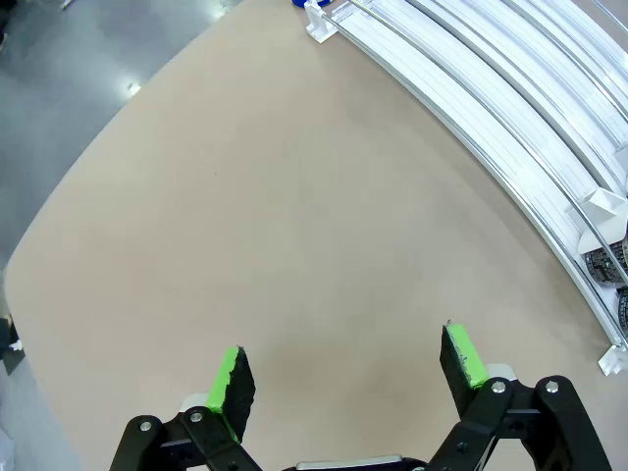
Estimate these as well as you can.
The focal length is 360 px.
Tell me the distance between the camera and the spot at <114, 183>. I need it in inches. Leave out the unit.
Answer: 11.9
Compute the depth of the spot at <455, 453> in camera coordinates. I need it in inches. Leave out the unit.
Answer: 2.8
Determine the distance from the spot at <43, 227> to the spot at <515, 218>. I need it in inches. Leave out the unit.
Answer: 18.2
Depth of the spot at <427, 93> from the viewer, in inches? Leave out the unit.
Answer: 9.6
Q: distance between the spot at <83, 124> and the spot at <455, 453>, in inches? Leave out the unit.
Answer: 75.9
